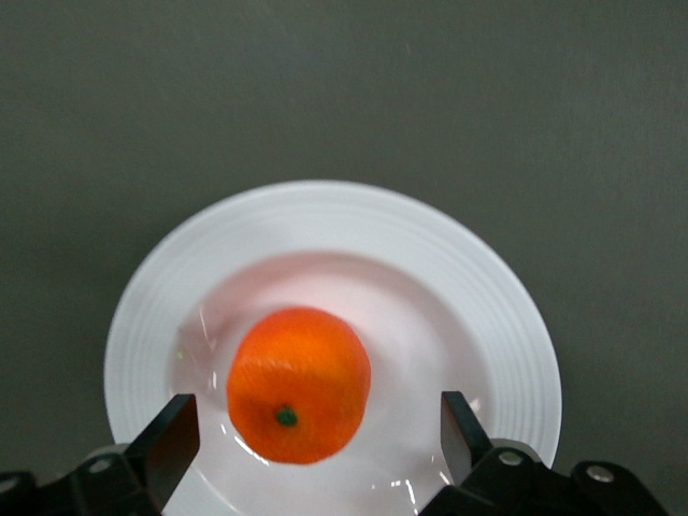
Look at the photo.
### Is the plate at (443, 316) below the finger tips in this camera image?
No.

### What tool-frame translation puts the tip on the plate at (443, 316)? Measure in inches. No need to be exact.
Right: 2 inches; up: 1 inch; forward: 1 inch.

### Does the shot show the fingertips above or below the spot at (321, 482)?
The fingertips appear above the spot at (321, 482) in the shot.

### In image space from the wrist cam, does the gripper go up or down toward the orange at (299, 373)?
Up.

